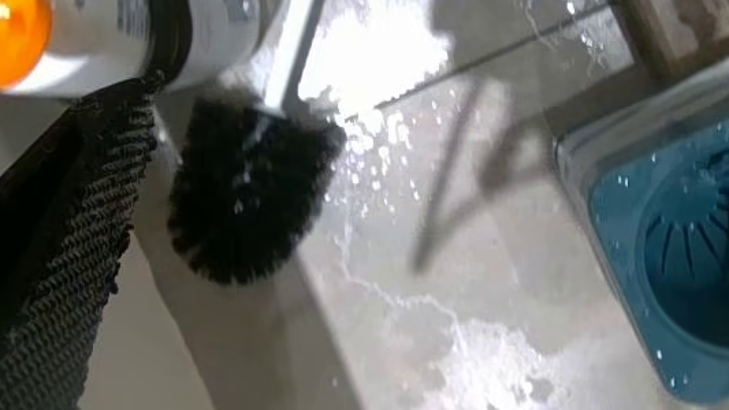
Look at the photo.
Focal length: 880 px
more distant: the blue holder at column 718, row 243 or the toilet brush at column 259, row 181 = toilet brush
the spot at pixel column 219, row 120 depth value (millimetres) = 462
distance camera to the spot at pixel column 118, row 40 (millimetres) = 298
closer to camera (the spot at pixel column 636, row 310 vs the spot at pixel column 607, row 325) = spot at pixel column 636, row 310
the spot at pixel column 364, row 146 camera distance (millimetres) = 500
